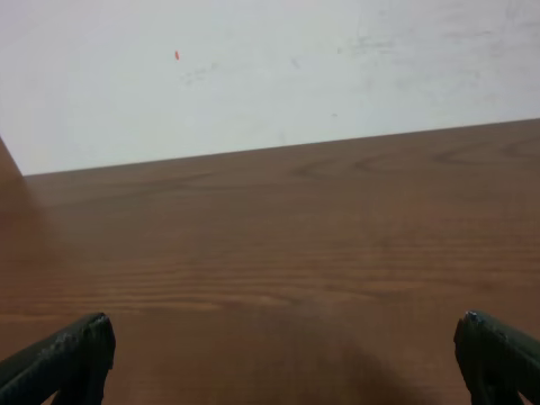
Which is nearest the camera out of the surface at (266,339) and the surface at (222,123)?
the surface at (266,339)

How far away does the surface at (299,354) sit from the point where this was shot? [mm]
~275 mm

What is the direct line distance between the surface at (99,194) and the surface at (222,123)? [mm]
~217 mm

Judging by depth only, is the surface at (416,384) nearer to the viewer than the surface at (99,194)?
yes

